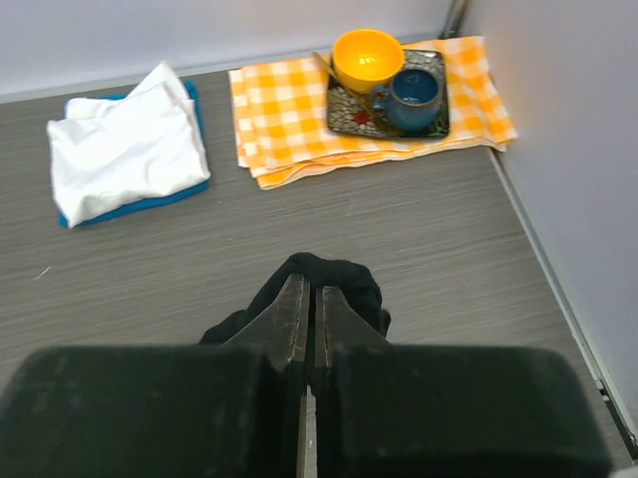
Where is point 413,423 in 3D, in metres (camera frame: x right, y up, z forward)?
(0.007, -0.015, 0.031)

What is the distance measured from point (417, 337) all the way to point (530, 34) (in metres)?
0.456

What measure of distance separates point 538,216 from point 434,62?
11.86 inches

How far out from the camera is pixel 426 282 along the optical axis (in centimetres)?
52.3

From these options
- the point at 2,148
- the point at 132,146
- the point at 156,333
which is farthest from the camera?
the point at 2,148

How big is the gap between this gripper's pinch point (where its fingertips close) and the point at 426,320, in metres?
0.388

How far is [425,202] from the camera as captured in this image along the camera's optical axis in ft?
1.881

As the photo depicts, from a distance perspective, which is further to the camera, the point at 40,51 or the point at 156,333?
the point at 40,51

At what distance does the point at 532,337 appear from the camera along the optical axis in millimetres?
493

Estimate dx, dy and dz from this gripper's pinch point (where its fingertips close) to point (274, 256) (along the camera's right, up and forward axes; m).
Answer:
(-0.060, -0.007, 0.387)

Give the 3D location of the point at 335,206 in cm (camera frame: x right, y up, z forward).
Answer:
(2.2, 4.6, 56.9)

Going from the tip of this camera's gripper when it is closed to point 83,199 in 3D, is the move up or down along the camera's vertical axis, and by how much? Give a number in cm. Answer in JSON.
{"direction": "up", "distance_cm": 6.9}

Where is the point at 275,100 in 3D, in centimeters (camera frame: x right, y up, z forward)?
(-7.4, 22.7, 63.8)

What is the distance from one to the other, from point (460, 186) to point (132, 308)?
1.612ft

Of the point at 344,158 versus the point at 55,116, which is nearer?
the point at 344,158

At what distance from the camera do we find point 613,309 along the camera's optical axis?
488 millimetres

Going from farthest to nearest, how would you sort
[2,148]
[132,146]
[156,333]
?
[2,148] > [132,146] > [156,333]

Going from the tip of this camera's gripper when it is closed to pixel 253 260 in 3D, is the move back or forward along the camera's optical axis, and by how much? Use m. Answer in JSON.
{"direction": "forward", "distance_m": 0.385}

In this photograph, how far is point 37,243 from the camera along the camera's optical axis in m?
0.542

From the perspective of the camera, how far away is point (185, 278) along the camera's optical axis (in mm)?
522

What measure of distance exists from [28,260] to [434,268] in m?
0.556

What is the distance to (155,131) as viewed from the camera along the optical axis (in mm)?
553

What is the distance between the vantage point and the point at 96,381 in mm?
33

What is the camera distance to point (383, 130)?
0.600m

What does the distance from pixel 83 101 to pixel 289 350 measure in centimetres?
65.1

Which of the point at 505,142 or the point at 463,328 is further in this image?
the point at 505,142

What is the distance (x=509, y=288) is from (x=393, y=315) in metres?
0.164
